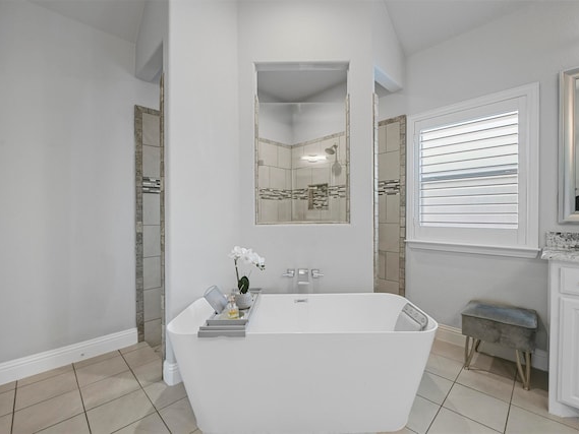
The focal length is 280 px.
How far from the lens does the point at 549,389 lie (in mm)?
1612

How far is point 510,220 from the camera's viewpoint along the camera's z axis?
6.95ft

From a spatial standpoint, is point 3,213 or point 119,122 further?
point 119,122

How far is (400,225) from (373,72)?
141 centimetres

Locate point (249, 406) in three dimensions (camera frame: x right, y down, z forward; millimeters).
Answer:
(-203, 980, 1469)

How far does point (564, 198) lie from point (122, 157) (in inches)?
134

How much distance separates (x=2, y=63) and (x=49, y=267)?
1.45 m

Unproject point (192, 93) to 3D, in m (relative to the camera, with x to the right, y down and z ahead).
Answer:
(-0.70, -0.90, 2.08)

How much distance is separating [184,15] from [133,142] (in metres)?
1.13

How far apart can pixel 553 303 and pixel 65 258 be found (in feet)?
11.0

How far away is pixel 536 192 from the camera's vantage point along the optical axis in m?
1.98

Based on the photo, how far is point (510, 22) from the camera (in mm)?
2096

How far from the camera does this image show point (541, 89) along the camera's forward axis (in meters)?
1.95

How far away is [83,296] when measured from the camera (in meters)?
2.33

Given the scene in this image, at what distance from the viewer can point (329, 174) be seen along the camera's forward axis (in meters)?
2.31

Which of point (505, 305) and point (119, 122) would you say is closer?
point (505, 305)

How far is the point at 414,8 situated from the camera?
234cm

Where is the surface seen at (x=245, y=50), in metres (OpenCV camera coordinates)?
(-0.35, -1.36, 2.31)

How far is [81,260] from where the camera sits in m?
2.32

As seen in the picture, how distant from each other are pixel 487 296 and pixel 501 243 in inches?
17.5
